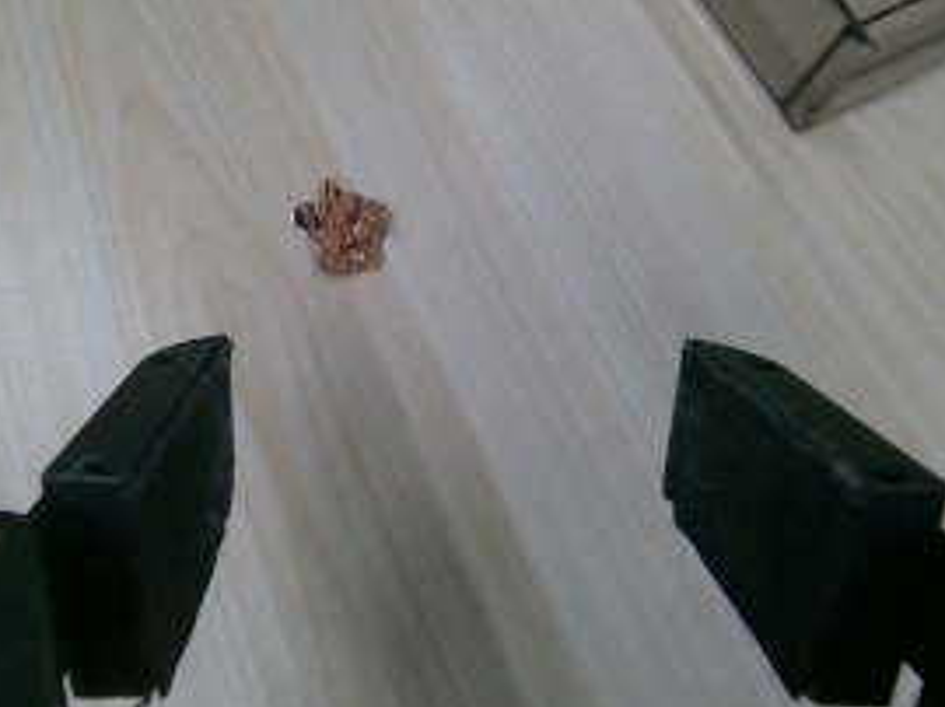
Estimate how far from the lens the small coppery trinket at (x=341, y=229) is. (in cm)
16.1 centimetres, roughly.
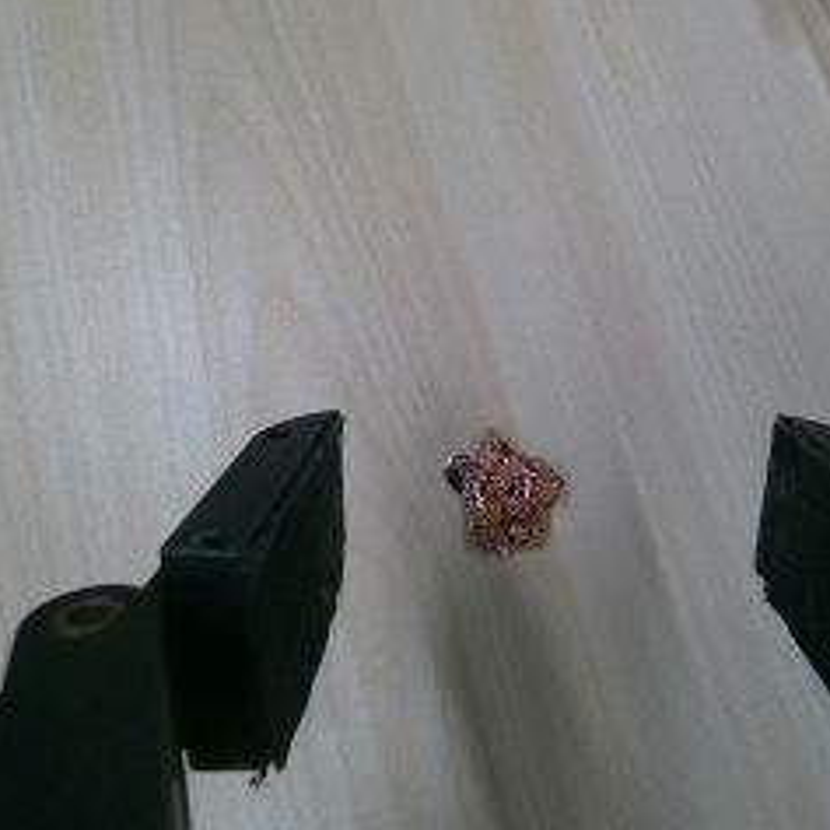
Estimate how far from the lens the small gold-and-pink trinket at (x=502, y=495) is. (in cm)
13.6 centimetres, roughly.
